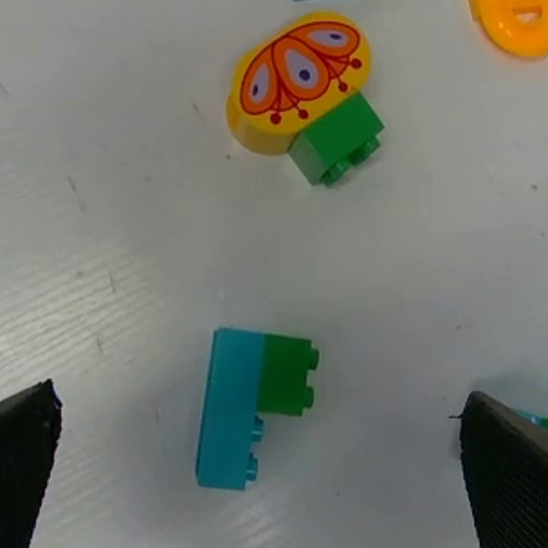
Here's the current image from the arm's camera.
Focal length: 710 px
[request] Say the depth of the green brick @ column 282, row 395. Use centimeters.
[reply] 28.5
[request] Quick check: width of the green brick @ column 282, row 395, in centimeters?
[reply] 1.8
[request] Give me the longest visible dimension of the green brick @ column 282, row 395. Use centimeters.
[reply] 3.1
